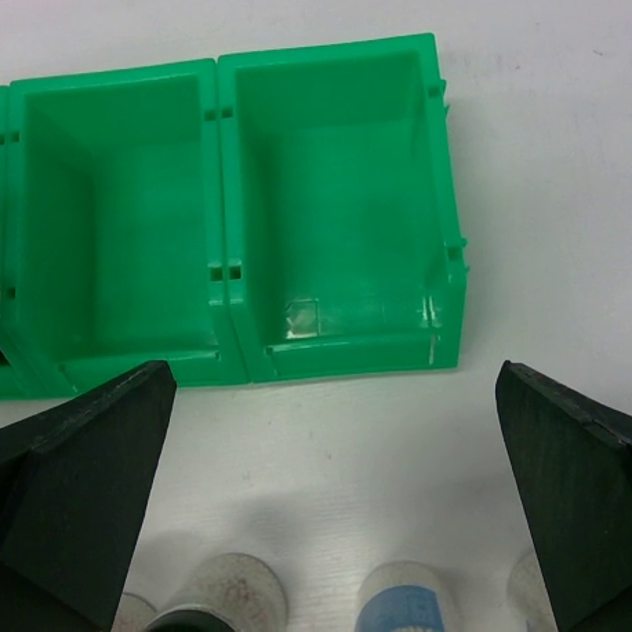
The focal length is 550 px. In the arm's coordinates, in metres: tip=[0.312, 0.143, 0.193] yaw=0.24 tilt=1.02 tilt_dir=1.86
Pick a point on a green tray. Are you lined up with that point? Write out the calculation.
Green tray: pixel (239, 218)
Spot straight below the gripper: (358, 381)
Gap right in the image ~ -0.058 m
Gap up in the image ~ 0.083 m
Image right, in the arm's axes = (cos(yaw), sin(yaw)) = (cos(0.24), sin(0.24)) = (0.971, 0.238)
Image up, in the arm's axes = (-sin(yaw), cos(yaw)) = (-0.238, 0.971)
Move = gap right * image right + gap up * image up = -0.058 * (0.971, 0.238) + 0.083 * (-0.238, 0.971) = (-0.076, 0.067) m
Target = tip + move = (0.312, 0.143) + (-0.076, 0.067) = (0.236, 0.210) m
Length of the move = sqrt((-0.076)**2 + 0.067**2) = 0.101 m
Lined up (within 0.02 m)? 0.101 >= 0.02, so no
